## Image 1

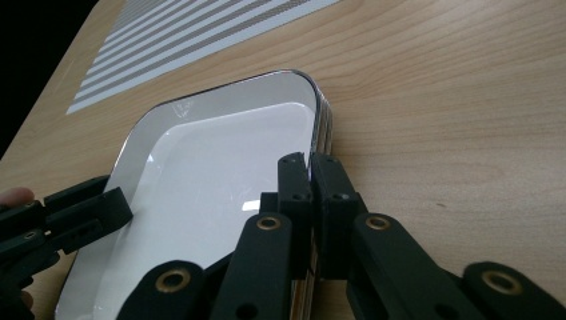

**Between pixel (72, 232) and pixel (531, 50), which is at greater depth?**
pixel (72, 232)

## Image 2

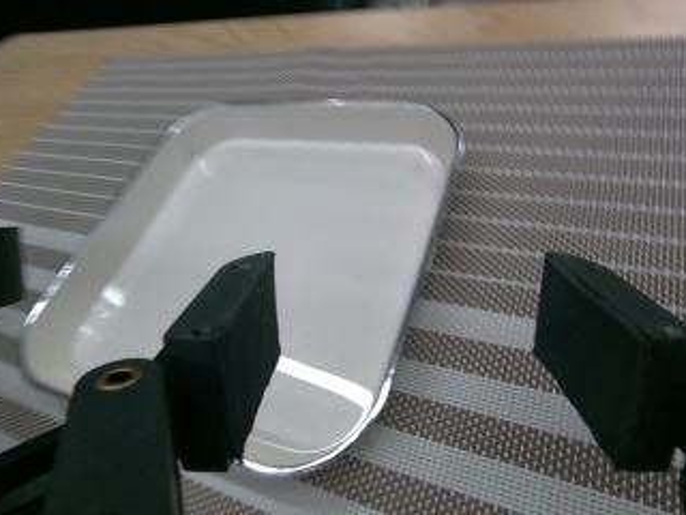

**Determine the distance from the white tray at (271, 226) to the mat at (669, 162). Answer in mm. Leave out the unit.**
158

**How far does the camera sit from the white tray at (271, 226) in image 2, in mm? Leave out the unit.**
206

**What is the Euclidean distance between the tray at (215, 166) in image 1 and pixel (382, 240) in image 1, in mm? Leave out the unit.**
134

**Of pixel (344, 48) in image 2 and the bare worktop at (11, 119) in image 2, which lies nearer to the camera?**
pixel (344, 48) in image 2

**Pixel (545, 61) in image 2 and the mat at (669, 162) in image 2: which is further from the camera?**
pixel (545, 61) in image 2

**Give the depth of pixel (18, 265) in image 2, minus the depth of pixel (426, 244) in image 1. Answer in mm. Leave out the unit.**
33

